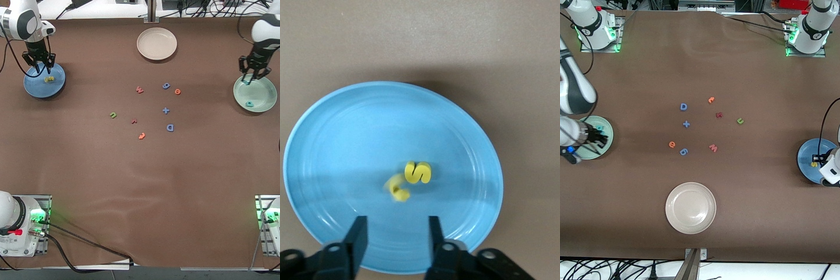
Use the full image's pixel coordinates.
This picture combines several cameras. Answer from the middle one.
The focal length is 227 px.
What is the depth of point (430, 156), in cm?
20.5
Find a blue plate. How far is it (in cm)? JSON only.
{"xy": [328, 146], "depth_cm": 20.9}
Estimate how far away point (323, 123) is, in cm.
19.7
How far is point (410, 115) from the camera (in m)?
0.192
